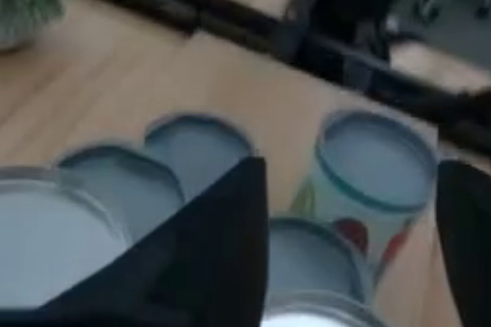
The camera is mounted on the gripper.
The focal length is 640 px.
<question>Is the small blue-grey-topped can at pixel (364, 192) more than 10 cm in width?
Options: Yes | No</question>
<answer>No</answer>
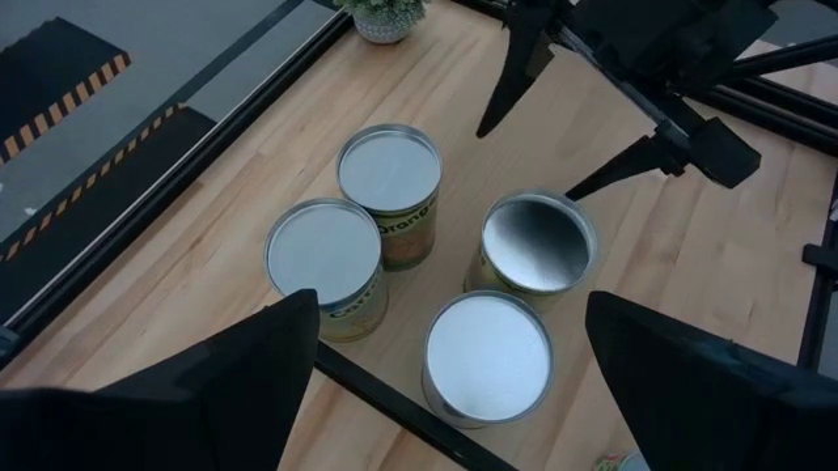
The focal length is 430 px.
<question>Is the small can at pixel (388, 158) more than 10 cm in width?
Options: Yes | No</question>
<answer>No</answer>
